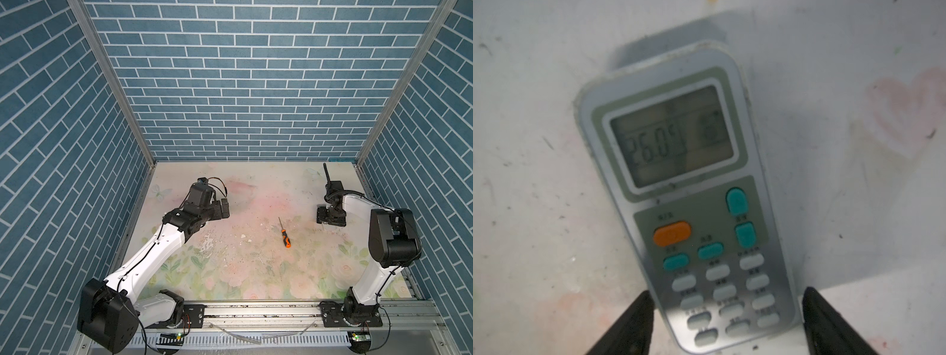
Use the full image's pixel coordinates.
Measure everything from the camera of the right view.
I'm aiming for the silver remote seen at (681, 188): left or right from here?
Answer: left
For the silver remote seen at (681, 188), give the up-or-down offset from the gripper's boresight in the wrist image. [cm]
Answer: 5.5 cm up
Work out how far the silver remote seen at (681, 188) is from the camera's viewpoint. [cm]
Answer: 6.9 cm
